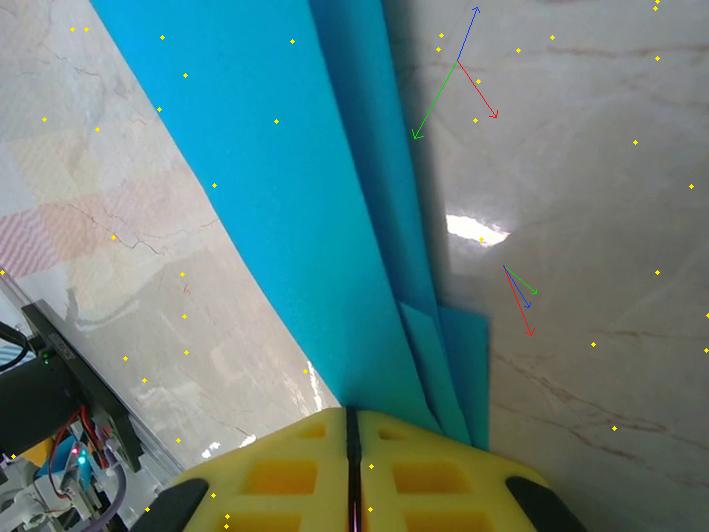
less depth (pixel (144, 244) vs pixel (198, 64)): pixel (198, 64)
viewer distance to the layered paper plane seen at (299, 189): 66mm
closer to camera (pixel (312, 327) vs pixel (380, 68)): pixel (380, 68)
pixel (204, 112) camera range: 71mm
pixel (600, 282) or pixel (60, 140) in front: pixel (600, 282)
